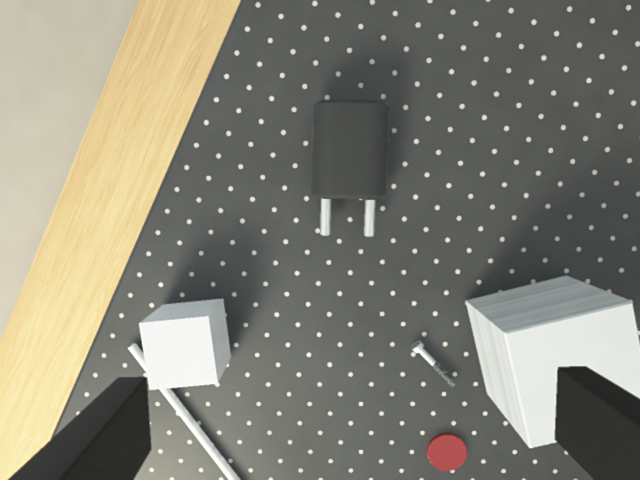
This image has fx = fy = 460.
Question: 4 inches — is the block @ 185,344 closer than that to the camera?
(A) No
(B) Yes
Answer: (A) No

Question: Tell me: the coin @ 446,452 or the spot at 5,466, which is nearer the camera?
(A) the coin @ 446,452
(B) the spot at 5,466
Answer: (A) the coin @ 446,452

Question: Looking at this photo, what's the depth of the spot at 118,54?
(A) 32.2 inches
(B) 114.7 inches
(C) 75.1 inches
(D) 49.1 inches
Answer: (A) 32.2 inches

Question: Is the spot at 497,36 at less than 13 inches from the camera?
(A) No
(B) Yes
Answer: (B) Yes

Question: Estimate the distance between the camera and the bolt @ 433,363.
(A) 4.0 inches
(B) 8.5 inches
Answer: (B) 8.5 inches

